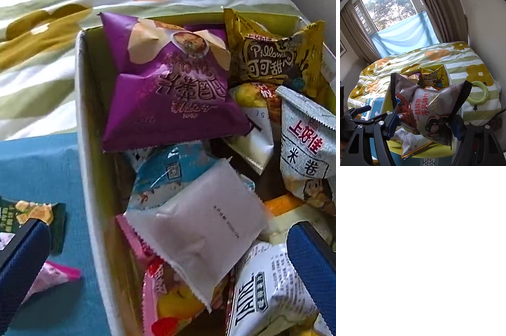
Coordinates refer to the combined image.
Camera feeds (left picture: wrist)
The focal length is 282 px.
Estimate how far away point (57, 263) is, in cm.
24.9
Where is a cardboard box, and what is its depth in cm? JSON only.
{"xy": [97, 229], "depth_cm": 15.2}
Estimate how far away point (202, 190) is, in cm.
19.3
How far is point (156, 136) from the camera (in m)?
0.219
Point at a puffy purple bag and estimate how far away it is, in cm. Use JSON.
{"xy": [166, 86], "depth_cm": 20.5}
